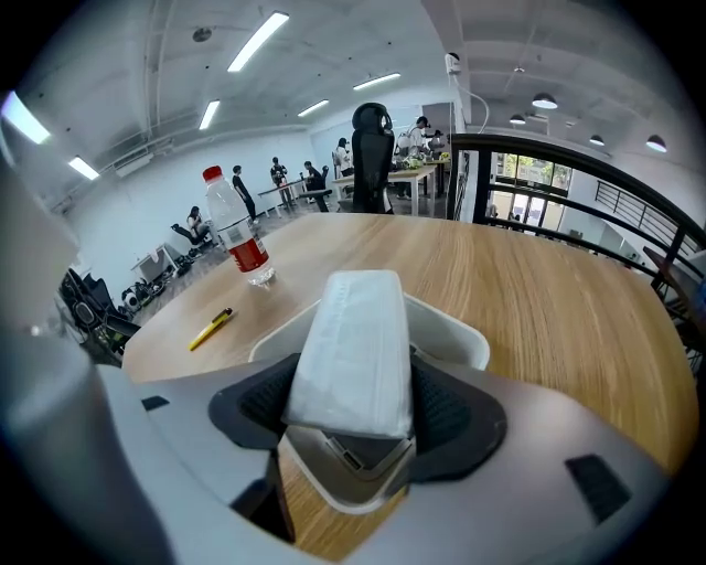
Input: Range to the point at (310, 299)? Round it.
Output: 24 cm, roughly.
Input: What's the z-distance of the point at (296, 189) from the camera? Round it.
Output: 456 cm or so.
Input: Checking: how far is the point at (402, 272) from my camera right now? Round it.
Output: It's about 26 cm away.
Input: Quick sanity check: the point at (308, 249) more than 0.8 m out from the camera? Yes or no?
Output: No
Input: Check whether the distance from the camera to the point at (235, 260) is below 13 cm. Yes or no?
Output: No
